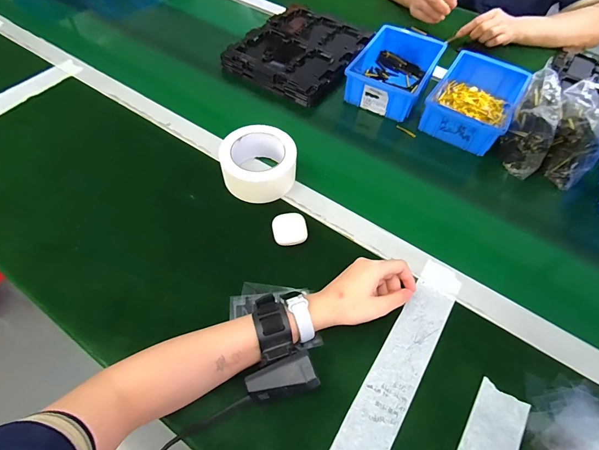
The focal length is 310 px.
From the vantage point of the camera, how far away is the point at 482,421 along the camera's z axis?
1.103 ft

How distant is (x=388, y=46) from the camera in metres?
0.69

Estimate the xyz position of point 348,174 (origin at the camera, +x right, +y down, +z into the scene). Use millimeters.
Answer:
(131, -134, 846)

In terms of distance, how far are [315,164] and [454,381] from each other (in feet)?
1.96

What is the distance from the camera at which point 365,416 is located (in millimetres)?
334

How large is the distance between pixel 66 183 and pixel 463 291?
0.60 m

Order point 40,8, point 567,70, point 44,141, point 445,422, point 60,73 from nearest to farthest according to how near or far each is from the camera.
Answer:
point 445,422 → point 44,141 → point 60,73 → point 567,70 → point 40,8

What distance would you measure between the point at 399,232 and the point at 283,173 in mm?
526

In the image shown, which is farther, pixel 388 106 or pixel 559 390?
pixel 388 106

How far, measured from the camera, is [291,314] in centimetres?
33.5

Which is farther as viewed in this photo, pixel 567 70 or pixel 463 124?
pixel 567 70

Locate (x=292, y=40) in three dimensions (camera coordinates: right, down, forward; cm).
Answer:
(-1.6, -40.4, 69.8)

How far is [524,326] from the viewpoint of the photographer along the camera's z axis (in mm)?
397

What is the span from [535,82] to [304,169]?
51.0 centimetres

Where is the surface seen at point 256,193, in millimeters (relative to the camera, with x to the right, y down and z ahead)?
(-67, -47, 486)

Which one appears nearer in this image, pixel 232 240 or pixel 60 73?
pixel 232 240

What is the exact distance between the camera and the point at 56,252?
0.46m

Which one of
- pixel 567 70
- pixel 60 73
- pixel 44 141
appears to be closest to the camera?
pixel 44 141

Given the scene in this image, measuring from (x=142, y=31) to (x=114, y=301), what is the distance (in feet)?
2.91

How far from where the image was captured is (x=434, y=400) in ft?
1.12

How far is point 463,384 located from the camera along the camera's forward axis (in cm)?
35.7

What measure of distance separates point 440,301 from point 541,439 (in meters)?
0.17

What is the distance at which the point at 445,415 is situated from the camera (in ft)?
1.11
